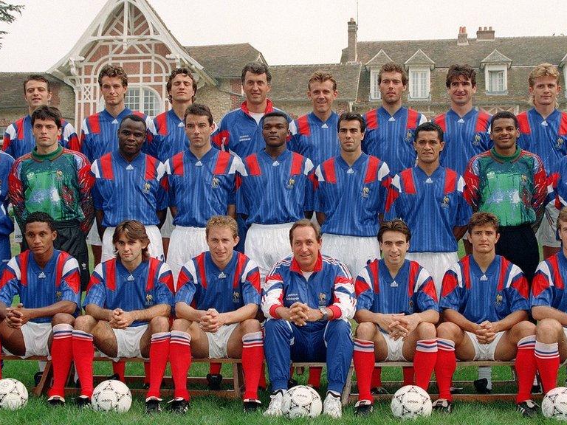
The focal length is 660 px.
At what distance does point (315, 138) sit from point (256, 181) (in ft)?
2.94

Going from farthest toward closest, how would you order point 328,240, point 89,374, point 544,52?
point 544,52 → point 328,240 → point 89,374

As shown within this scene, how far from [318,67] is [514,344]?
79.5 feet

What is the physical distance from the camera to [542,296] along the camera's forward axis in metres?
5.01

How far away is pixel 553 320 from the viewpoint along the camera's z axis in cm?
477

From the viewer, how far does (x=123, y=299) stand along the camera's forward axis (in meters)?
5.34

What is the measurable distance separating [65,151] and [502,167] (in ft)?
12.7

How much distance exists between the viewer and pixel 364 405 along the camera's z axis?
465 centimetres

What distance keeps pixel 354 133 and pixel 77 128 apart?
20.8 m

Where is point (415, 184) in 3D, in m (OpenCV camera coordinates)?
(1.14, -0.24, 5.72)

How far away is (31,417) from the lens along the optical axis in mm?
4512

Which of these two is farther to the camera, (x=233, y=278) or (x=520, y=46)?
(x=520, y=46)

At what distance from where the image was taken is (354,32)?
3073 cm

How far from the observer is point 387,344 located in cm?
502

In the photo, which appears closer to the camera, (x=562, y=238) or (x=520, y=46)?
(x=562, y=238)

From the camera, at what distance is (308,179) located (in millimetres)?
6070

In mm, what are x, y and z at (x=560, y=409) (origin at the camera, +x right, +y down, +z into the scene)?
(1869, 1331, 4428)

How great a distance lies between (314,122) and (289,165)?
0.78m

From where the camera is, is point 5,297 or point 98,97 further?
point 98,97

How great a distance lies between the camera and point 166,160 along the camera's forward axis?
21.0ft

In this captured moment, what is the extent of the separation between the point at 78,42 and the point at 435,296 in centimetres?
2137

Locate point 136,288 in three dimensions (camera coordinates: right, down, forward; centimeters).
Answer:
(-117, 61, 533)

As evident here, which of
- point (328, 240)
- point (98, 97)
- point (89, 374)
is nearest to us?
point (89, 374)
